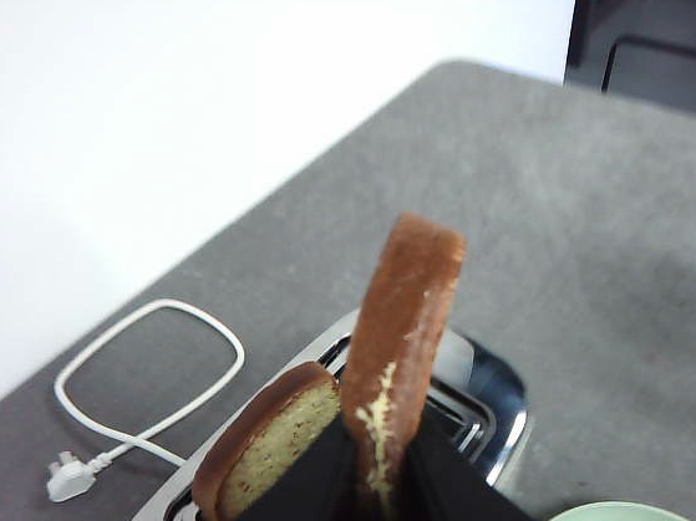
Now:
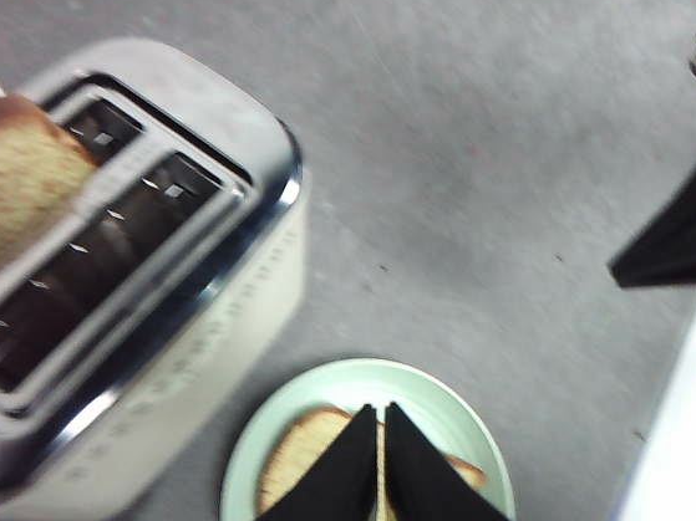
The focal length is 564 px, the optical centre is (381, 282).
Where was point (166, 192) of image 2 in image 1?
hidden
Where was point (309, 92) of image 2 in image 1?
[484, 318]
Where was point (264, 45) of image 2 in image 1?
hidden
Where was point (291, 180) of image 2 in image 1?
[519, 413]
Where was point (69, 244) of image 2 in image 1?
hidden
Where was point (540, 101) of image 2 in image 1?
out of view
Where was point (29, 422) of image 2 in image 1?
out of view
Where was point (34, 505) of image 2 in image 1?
out of view
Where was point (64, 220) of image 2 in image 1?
hidden
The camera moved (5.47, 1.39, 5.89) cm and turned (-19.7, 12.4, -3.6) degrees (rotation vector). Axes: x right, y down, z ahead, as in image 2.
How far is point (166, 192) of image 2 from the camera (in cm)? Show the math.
In image 1: hidden, so can't triangulate
Depth ≈ 32.1 cm
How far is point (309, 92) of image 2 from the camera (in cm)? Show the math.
In image 1: (484, 318)
Lens distortion: small
With the camera's turn undone = (484, 318) rotated by (19.7, -12.4, 3.6) degrees = (365, 123)
Disparity in x = 365 - 309 = 56 px
Pixels from centre = 365 - 381 = -16 px
Depth = (focal length · move right - pixels from centre · move ahead) / disparity = (564 · 5.47 - (-16) · 5.89) / 56 = (3085.08 - (-94.24)) / 56 = 3179.32 / 56 = 56.8 cm
